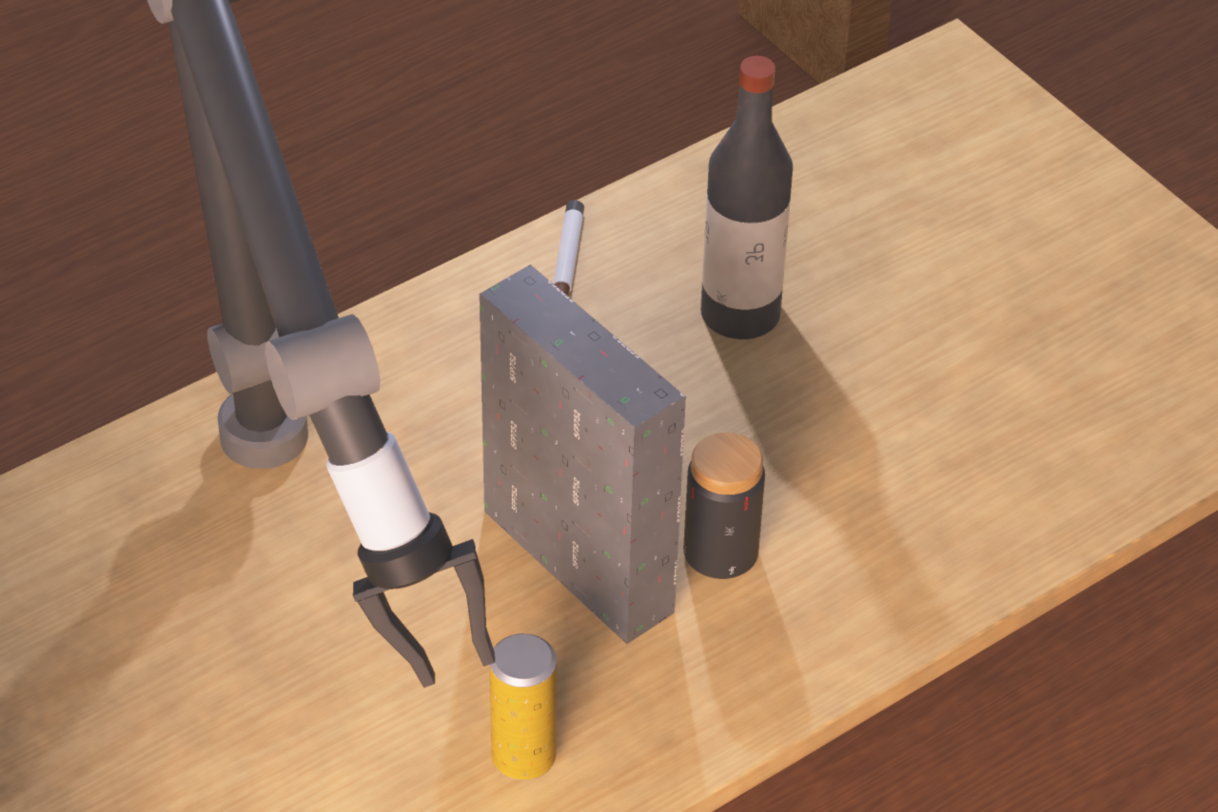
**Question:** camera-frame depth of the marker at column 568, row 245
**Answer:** 9.1 feet

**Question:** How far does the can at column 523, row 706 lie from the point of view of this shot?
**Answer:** 7.5 feet

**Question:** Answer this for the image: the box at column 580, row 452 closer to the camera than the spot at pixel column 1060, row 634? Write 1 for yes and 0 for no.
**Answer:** 1

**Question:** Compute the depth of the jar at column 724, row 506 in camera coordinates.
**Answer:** 8.0 feet

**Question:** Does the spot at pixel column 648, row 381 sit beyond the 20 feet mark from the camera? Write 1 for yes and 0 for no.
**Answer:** 0

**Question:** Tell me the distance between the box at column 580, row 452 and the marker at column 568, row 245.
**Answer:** 1.5 feet

